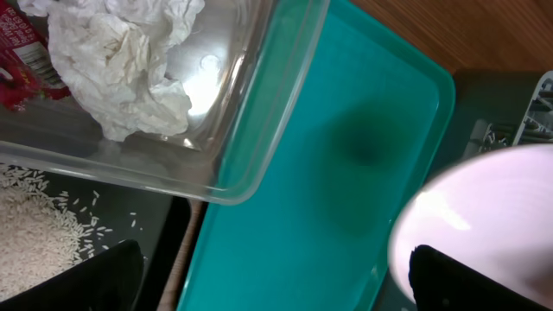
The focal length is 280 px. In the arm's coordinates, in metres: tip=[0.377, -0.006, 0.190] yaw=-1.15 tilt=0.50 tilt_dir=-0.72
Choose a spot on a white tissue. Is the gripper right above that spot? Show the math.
White tissue: pixel (114, 35)
Where the gripper would land: (184, 144)
Error right in the image ≈ -0.045 m
Error up in the image ≈ 0.085 m
Image right, in the arm's axes = (cos(yaw), sin(yaw)) = (cos(-1.15), sin(-1.15)) = (0.408, -0.913)
Image up, in the arm's axes = (-sin(yaw), cos(yaw)) = (0.913, 0.408)
Move = error right × image right + error up × image up = -0.045 × (0.408, -0.913) + 0.085 × (0.913, 0.408) = (0.059, 0.076) m
New position = tip + move = (0.377, -0.006) + (0.059, 0.076) = (0.436, 0.070) m
Distance to move = √(0.059² + 0.076²) = 0.096 m
Lined up (within 0.02 m)? 0.096 ≥ 0.02, so no
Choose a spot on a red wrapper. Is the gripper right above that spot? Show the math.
Red wrapper: pixel (29, 78)
Where the gripper would land: (184, 144)
Error right in the image ≈ -0.097 m
Error up in the image ≈ 0.059 m
Image right, in the arm's axes = (cos(yaw), sin(yaw)) = (cos(-1.15), sin(-1.15)) = (0.408, -0.913)
Image up, in the arm's axes = (-sin(yaw), cos(yaw)) = (0.913, 0.408)
Move = error right × image right + error up × image up = -0.097 × (0.408, -0.913) + 0.059 × (0.913, 0.408) = (0.014, 0.113) m
New position = tip + move = (0.377, -0.006) + (0.014, 0.113) = (0.391, 0.107) m
Distance to move = √(0.014² + 0.113²) = 0.114 m
Lined up (within 0.02 m)? 0.114 ≥ 0.02, so no
